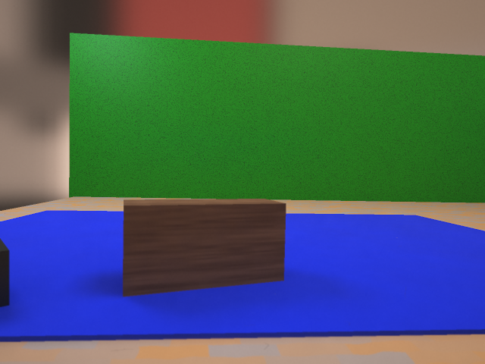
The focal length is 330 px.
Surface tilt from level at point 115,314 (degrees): 0
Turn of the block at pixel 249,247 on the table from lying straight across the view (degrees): 20
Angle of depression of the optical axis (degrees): 2
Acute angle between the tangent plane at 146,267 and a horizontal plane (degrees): 90
